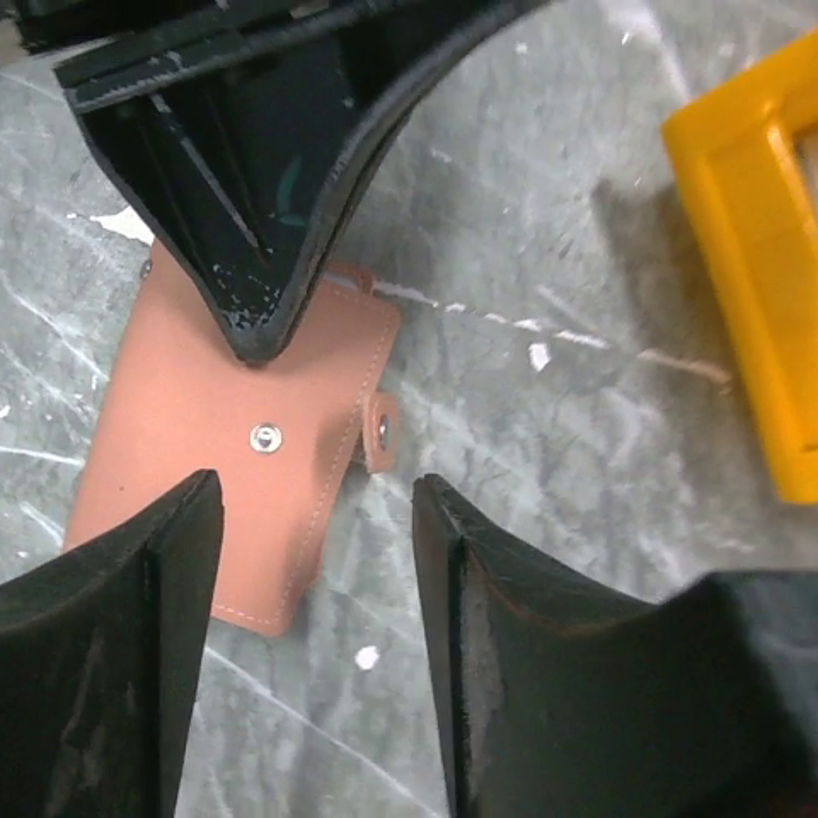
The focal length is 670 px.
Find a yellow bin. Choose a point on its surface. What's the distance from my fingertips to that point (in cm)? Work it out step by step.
Where the fingertips would meet: at (327, 480), depth ≈ 14.9 cm
Yellow bin: at (789, 307), depth ≈ 18.3 cm
Ahead = object depth - fingertip depth = 18.3 - 14.9 = 3.4 cm
Right of the fingertips ≈ 12.7 cm
Down from the fingertips ≈ -4.3 cm
Distance = sqrt(ahead^2 + right^2 + down^2) = sqrt(3.4^2 + 12.7^2 + (-4.3)^2) = 13.8 cm
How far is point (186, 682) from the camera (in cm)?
11.6
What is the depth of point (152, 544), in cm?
10.1
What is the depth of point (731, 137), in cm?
18.4
